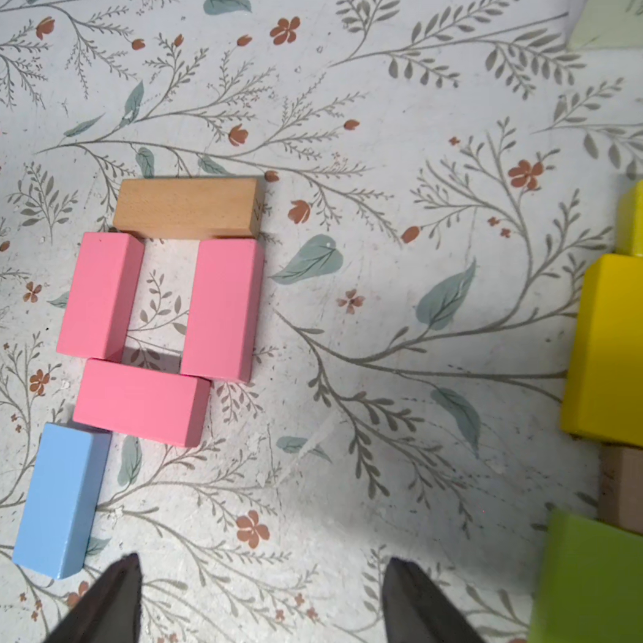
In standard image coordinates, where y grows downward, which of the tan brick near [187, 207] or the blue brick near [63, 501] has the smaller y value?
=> The tan brick.
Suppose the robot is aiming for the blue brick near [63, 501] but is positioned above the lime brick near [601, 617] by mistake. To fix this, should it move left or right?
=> Left.
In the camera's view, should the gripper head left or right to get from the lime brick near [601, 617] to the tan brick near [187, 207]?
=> Left.
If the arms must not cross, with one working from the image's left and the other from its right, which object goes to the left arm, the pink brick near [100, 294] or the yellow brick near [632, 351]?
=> The pink brick.
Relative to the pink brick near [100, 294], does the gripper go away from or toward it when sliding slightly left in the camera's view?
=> Toward.
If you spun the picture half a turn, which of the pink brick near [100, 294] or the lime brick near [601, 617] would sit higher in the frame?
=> The lime brick.
